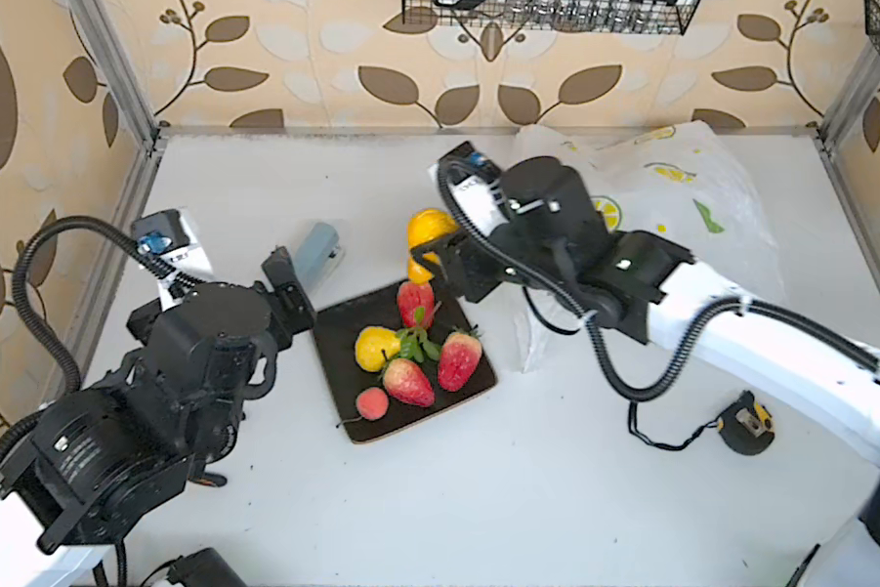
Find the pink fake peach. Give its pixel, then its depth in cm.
(373, 402), 88.6 cm
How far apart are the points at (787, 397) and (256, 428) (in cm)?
63.8
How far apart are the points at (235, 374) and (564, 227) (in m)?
0.277
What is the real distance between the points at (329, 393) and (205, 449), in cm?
44.0
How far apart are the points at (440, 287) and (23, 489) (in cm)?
39.6
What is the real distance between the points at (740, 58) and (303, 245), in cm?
73.7
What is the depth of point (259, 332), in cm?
45.5
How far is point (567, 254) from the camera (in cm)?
59.3
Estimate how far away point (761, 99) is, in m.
1.208
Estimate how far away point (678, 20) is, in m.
0.924
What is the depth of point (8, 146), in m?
0.912
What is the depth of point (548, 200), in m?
0.577
